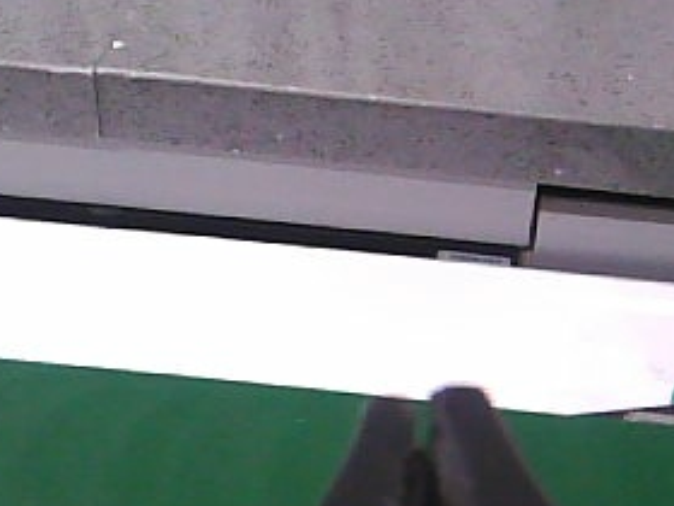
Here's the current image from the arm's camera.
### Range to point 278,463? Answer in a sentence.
I'd estimate 0.411 metres.

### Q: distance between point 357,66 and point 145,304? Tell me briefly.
Just about 0.157 metres.

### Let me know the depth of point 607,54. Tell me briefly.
0.615 metres, roughly.

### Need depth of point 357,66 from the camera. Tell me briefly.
Roughly 0.595 metres from the viewpoint.

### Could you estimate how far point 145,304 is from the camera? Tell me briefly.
About 0.583 metres from the camera.

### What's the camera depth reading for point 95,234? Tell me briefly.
About 0.625 metres.

